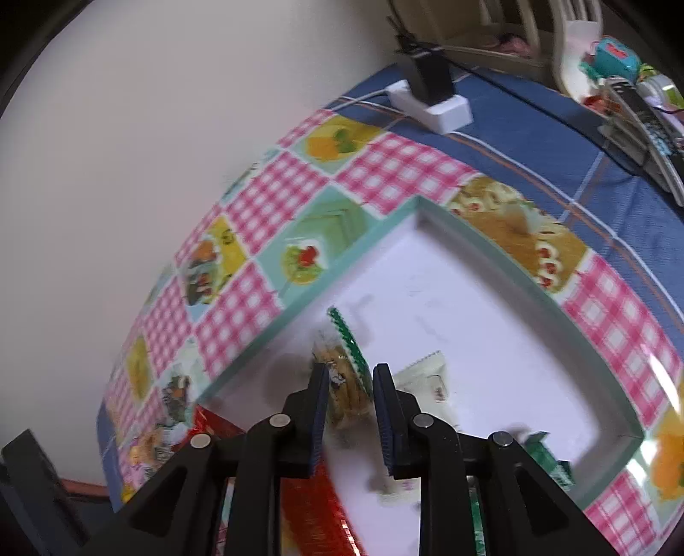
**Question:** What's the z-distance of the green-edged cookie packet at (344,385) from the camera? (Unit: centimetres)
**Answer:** 15.3 cm

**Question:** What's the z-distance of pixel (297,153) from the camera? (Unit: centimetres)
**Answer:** 31.5 cm

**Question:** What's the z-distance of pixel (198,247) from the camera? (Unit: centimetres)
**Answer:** 33.9 cm

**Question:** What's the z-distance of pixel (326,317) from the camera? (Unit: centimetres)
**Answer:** 20.7 cm

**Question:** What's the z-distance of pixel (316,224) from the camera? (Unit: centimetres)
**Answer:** 25.3 cm

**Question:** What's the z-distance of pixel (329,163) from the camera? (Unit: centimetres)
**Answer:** 28.0 cm

